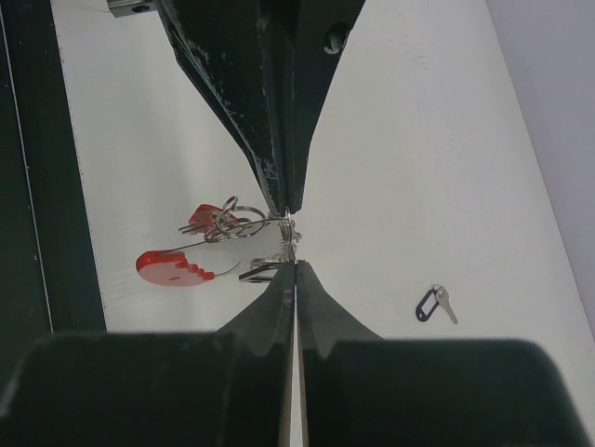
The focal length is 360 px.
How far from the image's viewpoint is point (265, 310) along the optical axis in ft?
0.31

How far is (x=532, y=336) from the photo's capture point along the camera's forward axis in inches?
20.95

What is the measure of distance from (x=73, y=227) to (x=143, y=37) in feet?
0.66

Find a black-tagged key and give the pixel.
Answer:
[261, 270]

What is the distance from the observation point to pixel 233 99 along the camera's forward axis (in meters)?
0.10

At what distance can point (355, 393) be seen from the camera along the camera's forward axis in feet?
0.10

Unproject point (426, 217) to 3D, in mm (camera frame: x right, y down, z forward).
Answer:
(170, -15, 482)

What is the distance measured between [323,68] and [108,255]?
0.27 m

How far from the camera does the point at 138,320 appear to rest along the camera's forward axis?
11.94 inches

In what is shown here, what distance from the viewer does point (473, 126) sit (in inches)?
22.57

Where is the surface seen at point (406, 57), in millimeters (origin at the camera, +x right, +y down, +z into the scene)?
(161, -253, 534)

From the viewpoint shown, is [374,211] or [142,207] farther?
[374,211]

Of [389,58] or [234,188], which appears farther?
[389,58]

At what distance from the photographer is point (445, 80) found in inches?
22.26

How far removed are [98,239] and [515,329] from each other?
1.787 ft

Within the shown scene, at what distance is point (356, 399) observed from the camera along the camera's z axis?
30 mm

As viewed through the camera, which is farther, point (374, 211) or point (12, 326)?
point (374, 211)

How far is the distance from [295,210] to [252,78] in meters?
0.07
